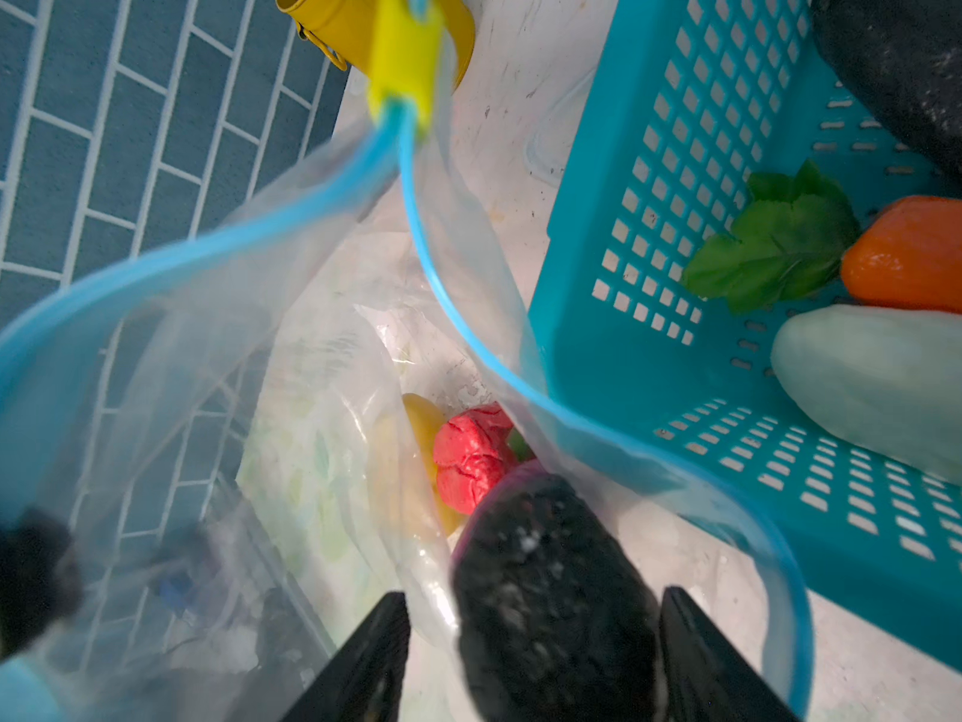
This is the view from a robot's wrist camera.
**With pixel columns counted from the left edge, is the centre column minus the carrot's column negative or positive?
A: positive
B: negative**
B

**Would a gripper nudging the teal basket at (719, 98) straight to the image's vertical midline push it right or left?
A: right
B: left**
B

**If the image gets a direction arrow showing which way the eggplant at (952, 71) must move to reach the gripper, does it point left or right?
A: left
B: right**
A

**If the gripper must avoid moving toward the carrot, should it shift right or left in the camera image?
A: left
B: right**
A

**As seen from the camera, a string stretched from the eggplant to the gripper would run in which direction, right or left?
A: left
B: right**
A

